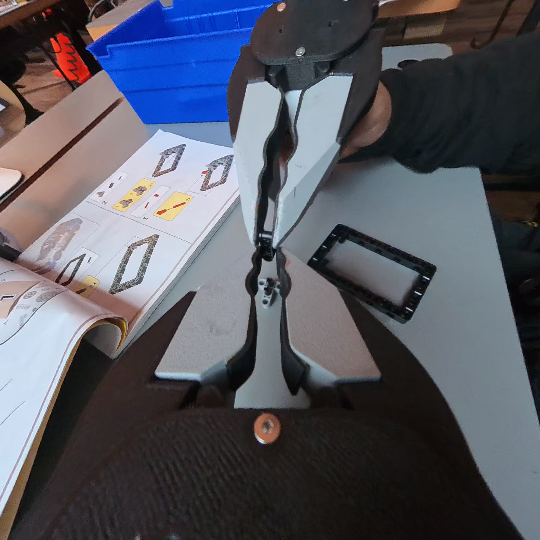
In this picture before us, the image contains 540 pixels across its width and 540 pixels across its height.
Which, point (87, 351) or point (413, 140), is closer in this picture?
point (87, 351)

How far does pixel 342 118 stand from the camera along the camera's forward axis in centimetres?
12.2

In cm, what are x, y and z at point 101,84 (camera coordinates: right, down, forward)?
(-38.1, -41.9, 51.2)

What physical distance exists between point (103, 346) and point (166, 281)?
7.0cm

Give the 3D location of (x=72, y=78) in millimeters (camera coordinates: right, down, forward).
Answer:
(-1780, -1722, 2041)

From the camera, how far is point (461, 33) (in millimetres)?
1871

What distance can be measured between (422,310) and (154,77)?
42.7 cm

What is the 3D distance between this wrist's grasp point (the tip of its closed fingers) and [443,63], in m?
0.239

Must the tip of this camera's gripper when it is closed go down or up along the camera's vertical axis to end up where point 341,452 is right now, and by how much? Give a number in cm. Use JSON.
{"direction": "down", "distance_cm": 5.2}

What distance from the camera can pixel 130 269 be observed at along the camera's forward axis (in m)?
0.224

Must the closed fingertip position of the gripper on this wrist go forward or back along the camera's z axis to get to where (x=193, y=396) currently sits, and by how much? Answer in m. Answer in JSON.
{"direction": "back", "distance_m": 0.091}

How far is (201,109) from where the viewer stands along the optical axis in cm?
34.2

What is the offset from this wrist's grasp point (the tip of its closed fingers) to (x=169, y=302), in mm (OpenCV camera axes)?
(-91, 45, 55)

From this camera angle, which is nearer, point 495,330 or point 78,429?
point 78,429

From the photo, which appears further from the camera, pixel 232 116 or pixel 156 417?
pixel 232 116

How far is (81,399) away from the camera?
0.566 ft

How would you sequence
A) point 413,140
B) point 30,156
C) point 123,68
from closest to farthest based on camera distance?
point 413,140 < point 123,68 < point 30,156

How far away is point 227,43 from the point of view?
26.2 cm

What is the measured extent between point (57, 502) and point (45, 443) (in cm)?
18.5

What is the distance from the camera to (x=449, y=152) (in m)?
0.229

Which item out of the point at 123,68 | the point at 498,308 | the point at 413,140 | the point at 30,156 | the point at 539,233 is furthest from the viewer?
the point at 30,156

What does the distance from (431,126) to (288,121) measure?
15.6cm

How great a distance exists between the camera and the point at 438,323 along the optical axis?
0.167 m

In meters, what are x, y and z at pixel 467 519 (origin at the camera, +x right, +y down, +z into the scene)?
(0.034, 0.043, 0.039)

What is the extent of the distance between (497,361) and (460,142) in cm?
20.2

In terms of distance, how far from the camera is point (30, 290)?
183mm

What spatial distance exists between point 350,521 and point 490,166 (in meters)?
0.328
